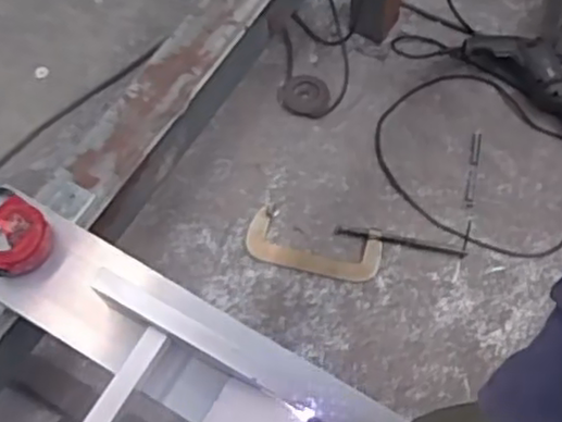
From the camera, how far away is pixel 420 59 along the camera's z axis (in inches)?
56.68

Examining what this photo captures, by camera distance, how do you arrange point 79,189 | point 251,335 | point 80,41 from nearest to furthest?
point 251,335
point 79,189
point 80,41

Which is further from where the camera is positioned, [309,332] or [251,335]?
[309,332]

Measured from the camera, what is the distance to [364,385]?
3.934ft

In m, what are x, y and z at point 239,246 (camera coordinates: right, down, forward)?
(-0.072, 0.063, 1.331)

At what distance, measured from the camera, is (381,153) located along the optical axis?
1376mm

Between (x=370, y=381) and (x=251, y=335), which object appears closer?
(x=251, y=335)

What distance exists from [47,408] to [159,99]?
597 millimetres

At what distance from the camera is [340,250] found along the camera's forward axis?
51.32 inches

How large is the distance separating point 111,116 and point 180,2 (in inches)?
29.66

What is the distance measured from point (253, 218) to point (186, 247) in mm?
129

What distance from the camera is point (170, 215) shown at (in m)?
1.34

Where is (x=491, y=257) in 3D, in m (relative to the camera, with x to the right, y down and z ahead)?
(0.374, 0.082, 1.285)

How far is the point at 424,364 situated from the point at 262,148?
50.4 centimetres

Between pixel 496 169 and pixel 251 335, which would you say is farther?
pixel 496 169

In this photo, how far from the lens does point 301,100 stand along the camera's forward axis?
144.0 centimetres

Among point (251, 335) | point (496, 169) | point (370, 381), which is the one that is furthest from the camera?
point (496, 169)

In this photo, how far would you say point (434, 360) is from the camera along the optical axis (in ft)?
4.00

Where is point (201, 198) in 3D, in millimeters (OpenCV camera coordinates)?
(-143, -23, 1363)

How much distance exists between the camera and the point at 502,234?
4.288 ft

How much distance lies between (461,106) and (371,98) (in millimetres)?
177

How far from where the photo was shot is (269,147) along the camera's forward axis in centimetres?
141.5

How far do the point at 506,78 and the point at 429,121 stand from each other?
0.17 m
